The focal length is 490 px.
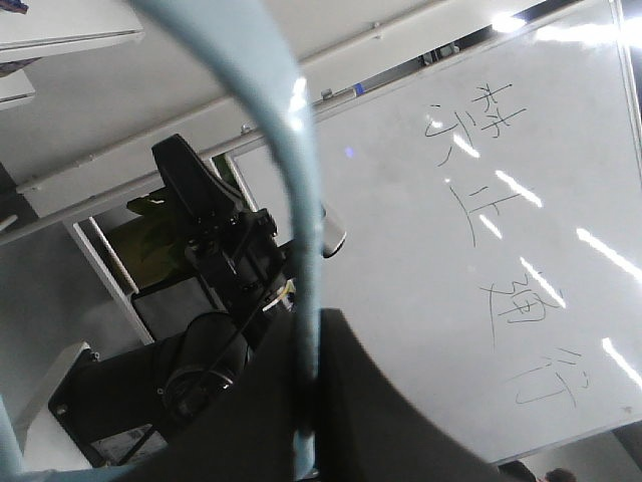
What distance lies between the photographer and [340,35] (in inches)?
51.39

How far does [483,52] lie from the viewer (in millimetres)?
1034

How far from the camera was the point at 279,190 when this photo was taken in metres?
1.152

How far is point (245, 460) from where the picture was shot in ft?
0.201

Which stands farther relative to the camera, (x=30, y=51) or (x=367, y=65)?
(x=367, y=65)

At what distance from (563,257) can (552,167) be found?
0.227m

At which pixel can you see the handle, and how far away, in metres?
(272, 100), 0.076 metres

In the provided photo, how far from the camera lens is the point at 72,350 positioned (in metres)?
0.432

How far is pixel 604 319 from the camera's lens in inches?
48.58

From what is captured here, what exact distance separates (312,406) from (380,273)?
1119 millimetres

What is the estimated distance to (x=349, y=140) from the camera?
3.601 ft

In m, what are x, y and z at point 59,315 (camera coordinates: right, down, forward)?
(-0.816, 0.314, 1.630)

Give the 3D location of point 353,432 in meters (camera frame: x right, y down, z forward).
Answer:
(0.006, 0.030, 0.070)

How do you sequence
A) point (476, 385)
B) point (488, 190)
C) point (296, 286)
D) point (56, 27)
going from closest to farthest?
point (296, 286)
point (56, 27)
point (488, 190)
point (476, 385)

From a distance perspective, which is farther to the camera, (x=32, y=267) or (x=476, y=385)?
(x=32, y=267)

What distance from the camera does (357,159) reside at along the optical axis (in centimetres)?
111.1

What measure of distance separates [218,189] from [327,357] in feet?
1.026

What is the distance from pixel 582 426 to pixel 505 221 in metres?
0.644
